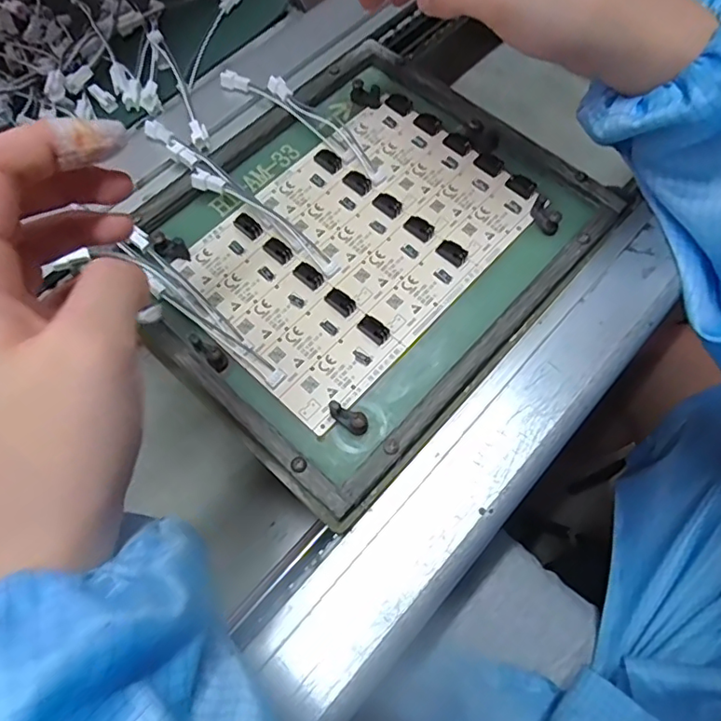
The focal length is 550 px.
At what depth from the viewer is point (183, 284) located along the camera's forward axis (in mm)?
295

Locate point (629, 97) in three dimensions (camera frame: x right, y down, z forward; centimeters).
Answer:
(13.1, -12.8, 26.9)

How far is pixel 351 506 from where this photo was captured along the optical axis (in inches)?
9.81

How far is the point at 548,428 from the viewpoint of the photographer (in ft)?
0.861

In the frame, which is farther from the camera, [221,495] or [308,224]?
[221,495]

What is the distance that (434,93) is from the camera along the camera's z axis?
1.160ft

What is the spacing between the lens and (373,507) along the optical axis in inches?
10.00

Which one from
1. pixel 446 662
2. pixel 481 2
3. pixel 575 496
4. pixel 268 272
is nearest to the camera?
pixel 481 2

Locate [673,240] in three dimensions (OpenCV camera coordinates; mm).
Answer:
(170, -65, 301)

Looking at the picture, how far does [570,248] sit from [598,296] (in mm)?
33

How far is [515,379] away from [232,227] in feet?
0.585

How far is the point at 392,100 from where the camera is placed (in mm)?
356

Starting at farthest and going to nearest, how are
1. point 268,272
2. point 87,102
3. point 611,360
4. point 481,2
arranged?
point 87,102, point 268,272, point 611,360, point 481,2

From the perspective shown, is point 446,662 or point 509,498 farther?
point 446,662

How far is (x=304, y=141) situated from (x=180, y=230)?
9.6cm

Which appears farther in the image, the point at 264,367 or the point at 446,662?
the point at 446,662

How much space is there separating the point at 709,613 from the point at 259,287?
0.394 meters

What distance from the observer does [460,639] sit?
1.307ft

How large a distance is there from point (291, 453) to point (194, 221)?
153 millimetres

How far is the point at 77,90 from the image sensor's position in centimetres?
34.4

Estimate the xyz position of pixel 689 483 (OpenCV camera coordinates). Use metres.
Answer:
(0.295, 0.111, 0.495)

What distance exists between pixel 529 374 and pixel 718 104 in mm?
138

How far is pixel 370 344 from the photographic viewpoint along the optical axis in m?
0.291
